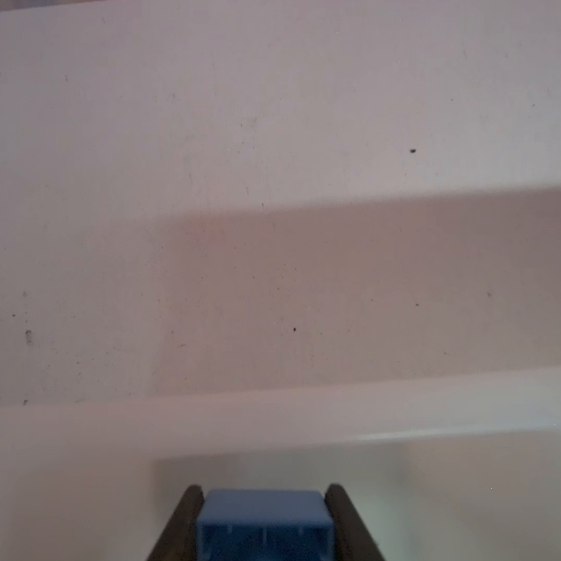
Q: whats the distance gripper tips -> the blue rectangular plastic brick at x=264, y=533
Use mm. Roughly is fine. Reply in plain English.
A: Straight-line range from the fingertips to the blue rectangular plastic brick at x=264, y=533: 19 millimetres.
